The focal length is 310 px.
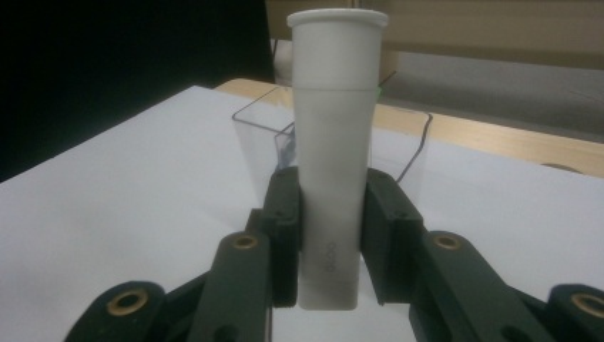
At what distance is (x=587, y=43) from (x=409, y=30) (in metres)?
0.696

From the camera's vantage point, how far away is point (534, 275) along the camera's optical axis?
211 mm

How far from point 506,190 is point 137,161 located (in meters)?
0.404

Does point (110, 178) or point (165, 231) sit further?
point (110, 178)

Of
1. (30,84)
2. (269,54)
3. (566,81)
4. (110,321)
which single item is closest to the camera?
(110,321)

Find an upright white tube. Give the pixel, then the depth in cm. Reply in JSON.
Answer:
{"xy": [332, 156], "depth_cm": 7.9}

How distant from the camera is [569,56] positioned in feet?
4.136

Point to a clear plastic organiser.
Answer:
[257,128]

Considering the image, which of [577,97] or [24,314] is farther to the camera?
[577,97]

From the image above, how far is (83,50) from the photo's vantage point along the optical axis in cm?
87.0

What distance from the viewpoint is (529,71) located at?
2.026 m

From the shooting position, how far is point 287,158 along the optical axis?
213 millimetres

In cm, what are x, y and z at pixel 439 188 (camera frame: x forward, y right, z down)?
(28.7, 12.8, 1.7)

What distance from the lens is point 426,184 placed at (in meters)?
0.294

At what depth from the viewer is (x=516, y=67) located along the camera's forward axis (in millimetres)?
2096

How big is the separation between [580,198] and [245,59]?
1279mm

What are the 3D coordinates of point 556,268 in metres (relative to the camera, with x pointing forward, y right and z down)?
(0.214, 0.177, 0.068)

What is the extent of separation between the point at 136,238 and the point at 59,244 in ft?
0.246

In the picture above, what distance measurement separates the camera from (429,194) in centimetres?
28.3
